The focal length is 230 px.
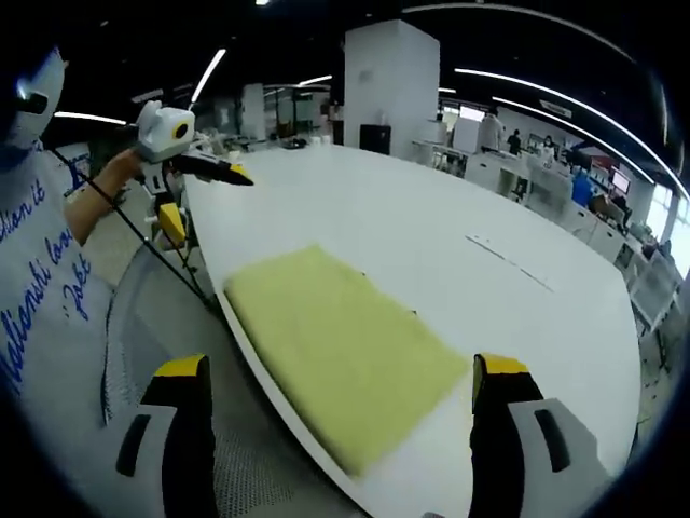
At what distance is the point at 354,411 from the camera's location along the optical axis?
0.22 metres

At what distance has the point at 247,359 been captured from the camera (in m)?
0.27

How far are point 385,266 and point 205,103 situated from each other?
7.01m

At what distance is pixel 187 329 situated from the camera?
30.4 cm

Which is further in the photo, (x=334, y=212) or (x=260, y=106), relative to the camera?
(x=260, y=106)

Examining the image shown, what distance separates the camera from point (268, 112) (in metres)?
5.32

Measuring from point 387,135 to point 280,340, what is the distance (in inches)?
111.91

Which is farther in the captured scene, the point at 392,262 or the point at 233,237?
the point at 233,237

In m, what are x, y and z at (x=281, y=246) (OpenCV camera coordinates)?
(-0.133, -0.027, 0.492)

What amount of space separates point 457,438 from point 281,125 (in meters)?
6.84

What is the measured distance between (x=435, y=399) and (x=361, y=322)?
0.16m

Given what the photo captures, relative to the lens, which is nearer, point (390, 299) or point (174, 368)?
point (174, 368)

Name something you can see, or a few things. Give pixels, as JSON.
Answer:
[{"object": "grey mesh chair", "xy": [151, 324]}]

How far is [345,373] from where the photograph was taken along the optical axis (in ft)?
0.86

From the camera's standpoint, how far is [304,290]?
15.00 inches

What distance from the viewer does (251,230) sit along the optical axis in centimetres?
55.0

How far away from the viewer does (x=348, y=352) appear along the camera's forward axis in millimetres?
289

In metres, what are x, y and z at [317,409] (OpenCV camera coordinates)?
(-0.028, 0.174, 0.222)
